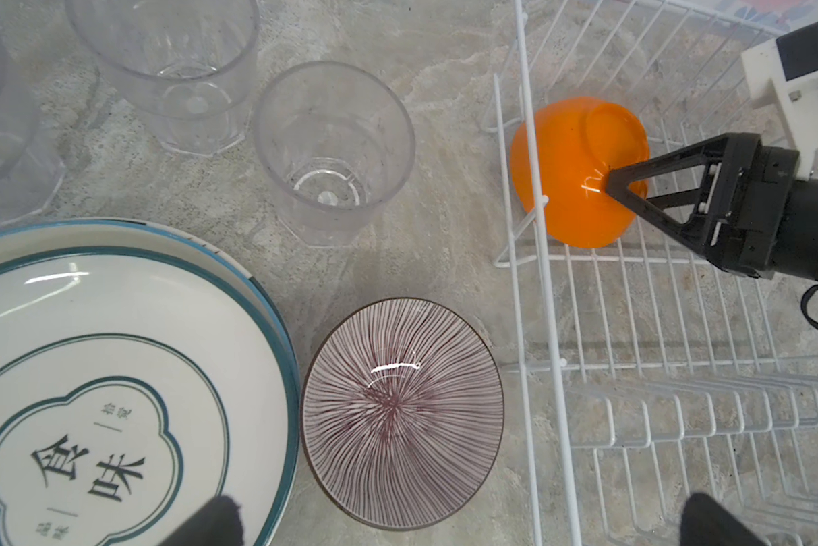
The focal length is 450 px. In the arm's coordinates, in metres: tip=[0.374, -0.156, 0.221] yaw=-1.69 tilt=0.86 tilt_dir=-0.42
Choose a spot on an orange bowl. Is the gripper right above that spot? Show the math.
Orange bowl: pixel (590, 134)
Going straight down, the gripper lands at: (348, 468)
Gap right in the image: about 0.145 m
Gap up in the image: about 0.202 m
Image right, in the arm's axes = (cos(yaw), sin(yaw)) = (cos(-1.69), sin(-1.69)) = (-0.119, -0.993)
Image up, in the arm's axes = (-sin(yaw), cos(yaw)) = (0.993, -0.119)
Move = gap right * image right + gap up * image up = 0.145 * (-0.119, -0.993) + 0.202 * (0.993, -0.119) = (0.183, -0.168) m
Goal = tip + move = (0.374, -0.156) + (0.183, -0.168) = (0.557, -0.324) m
Distance to move = sqrt(0.183^2 + (-0.168)^2) = 0.248 m
Lined up (within 0.02 m)? 0.248 >= 0.02, so no
